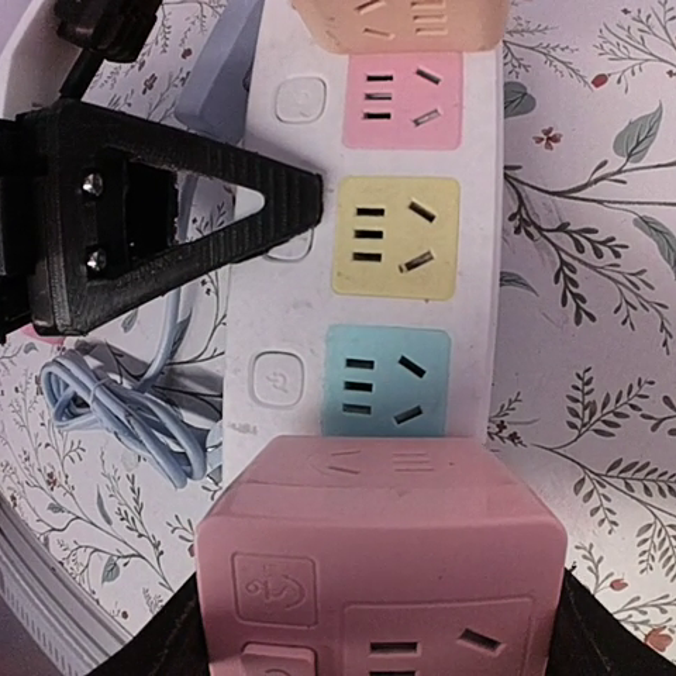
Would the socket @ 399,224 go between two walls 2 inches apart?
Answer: yes
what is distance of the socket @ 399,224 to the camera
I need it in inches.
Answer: 5 inches
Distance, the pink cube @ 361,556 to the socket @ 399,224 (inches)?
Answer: 3 inches
